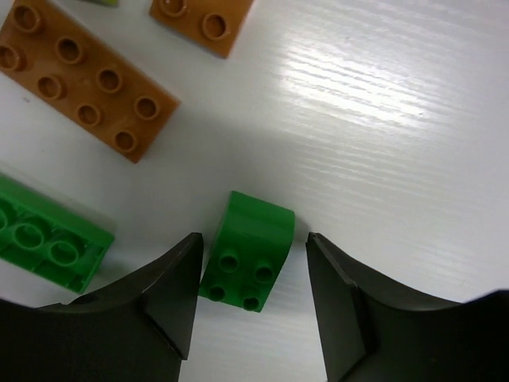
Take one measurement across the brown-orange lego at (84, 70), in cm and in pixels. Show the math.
Real size ~ 3.1 cm
Edges: (57, 108), (103, 44)
Apparent size = sqrt((103 - 57)**2 + (108 - 44)**2) = 79 px
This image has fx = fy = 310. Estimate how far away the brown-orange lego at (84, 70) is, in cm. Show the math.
Distance = focal length * real size / apparent size = 310 * 3.1 / 79 = 12.2 cm
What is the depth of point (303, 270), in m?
0.159
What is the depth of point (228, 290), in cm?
13.6
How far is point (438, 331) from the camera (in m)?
0.047
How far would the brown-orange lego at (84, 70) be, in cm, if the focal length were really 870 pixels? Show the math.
Distance = focal length * real size / apparent size = 870 * 3.1 / 79 = 34.1 cm
